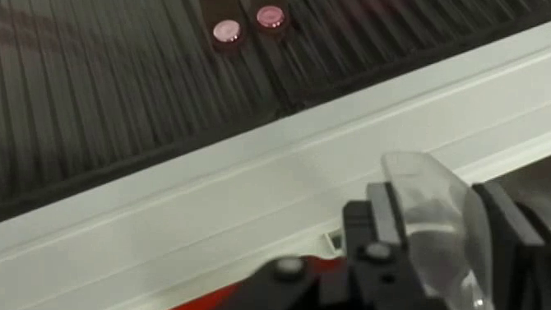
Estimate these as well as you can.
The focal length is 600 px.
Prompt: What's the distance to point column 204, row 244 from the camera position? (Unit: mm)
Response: 275 mm

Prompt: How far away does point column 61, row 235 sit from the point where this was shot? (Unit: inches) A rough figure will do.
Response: 11 in

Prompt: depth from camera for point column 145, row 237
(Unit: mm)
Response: 279 mm

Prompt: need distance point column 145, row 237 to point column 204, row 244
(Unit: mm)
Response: 27 mm

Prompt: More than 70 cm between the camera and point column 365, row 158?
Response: No

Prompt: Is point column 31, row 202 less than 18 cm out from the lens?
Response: No

